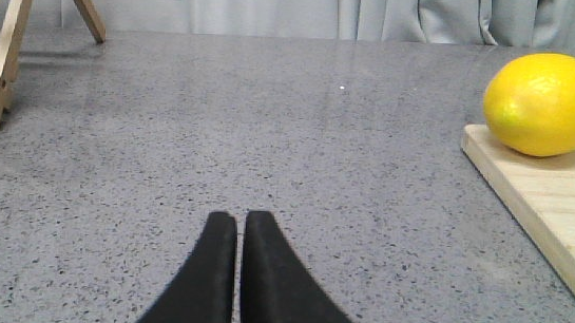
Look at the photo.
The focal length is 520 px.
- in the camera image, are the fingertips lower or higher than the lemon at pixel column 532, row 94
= lower
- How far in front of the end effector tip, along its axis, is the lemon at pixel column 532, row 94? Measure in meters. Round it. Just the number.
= 0.19
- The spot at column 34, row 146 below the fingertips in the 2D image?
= no
